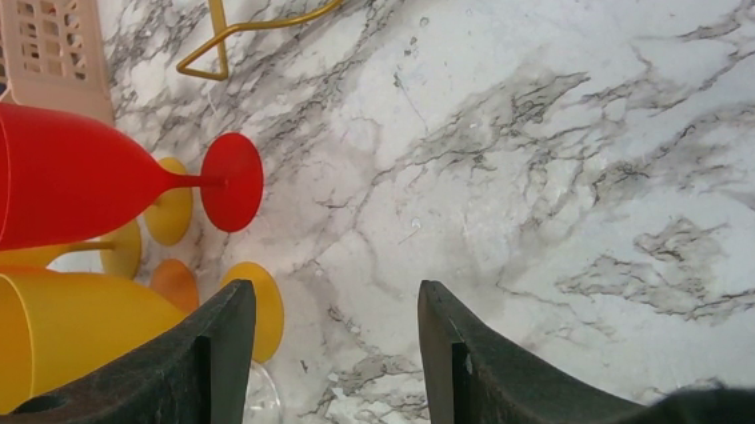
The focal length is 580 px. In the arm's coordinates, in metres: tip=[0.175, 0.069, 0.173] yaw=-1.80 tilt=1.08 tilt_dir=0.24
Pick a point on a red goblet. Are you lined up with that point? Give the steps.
Red goblet: pixel (59, 179)
Where the gripper would land if lowered vertically: (575, 267)
Error right in the picture: about -0.219 m
Error up in the picture: about 0.048 m
Picture right, in the arm's axes = (cos(yaw), sin(yaw)) = (cos(-1.80), sin(-1.80)) = (-0.227, -0.974)
Picture up, in the arm's axes = (-sin(yaw), cos(yaw)) = (0.974, -0.227)
Move = error right * picture right + error up * picture up = -0.219 * (-0.227, -0.974) + 0.048 * (0.974, -0.227) = (0.096, 0.202) m
Goal = tip + move = (0.175, 0.069) + (0.096, 0.202) = (0.271, 0.271) m
Length of the move = sqrt(0.096^2 + 0.202^2) = 0.224 m
Lined up (within 0.02 m)? 0.224 >= 0.02, so no
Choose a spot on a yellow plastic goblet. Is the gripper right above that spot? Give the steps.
Yellow plastic goblet: pixel (59, 322)
Where the gripper would land if lowered vertically: (575, 267)
Error right in the picture: about -0.198 m
Error up in the picture: about -0.026 m
Picture right, in the arm's axes = (cos(yaw), sin(yaw)) = (cos(-1.80), sin(-1.80)) = (-0.227, -0.974)
Picture up, in the arm's axes = (-sin(yaw), cos(yaw)) = (0.974, -0.227)
Move = error right * picture right + error up * picture up = -0.198 * (-0.227, -0.974) + (-0.026) * (0.974, -0.227) = (0.020, 0.199) m
Goal = tip + move = (0.175, 0.069) + (0.020, 0.199) = (0.195, 0.268) m
Length of the move = sqrt(0.020^2 + 0.199^2) = 0.200 m
Lined up (within 0.02 m)? 0.200 >= 0.02, so no
